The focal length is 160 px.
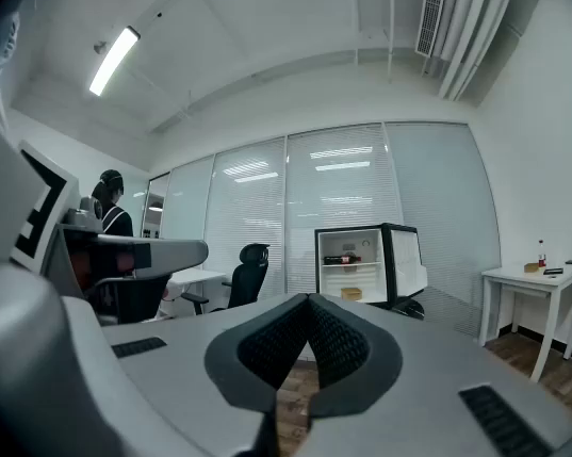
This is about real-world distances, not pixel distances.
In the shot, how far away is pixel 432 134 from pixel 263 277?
227.1 cm

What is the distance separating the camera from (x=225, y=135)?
2.109 metres

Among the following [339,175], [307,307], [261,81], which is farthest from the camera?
[261,81]

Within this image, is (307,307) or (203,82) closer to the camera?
(307,307)

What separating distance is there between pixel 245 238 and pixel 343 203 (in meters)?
1.113

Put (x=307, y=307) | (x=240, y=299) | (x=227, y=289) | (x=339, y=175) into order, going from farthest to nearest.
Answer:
(x=227, y=289), (x=339, y=175), (x=240, y=299), (x=307, y=307)

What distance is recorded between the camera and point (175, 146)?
2.639 meters

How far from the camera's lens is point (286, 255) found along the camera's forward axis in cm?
160.4

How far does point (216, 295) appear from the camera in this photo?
183.5cm

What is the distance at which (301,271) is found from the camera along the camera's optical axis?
1523 mm

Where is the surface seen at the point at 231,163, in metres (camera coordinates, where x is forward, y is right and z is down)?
(2.041, -0.746, -0.862)

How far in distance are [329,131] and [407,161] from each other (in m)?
0.888

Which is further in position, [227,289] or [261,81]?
[261,81]

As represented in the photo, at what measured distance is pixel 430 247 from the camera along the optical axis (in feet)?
3.520

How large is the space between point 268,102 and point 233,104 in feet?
2.285

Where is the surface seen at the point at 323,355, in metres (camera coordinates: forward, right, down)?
(0.084, 0.021, 0.079)

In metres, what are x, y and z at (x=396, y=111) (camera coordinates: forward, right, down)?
(1.257, 1.194, -1.293)

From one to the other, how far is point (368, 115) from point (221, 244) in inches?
89.34

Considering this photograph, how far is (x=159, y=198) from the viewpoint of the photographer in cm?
283.7

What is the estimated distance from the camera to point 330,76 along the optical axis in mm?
1599

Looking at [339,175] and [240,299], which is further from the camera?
[339,175]

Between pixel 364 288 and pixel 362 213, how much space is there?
67.2 cm

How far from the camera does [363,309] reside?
0.082 metres
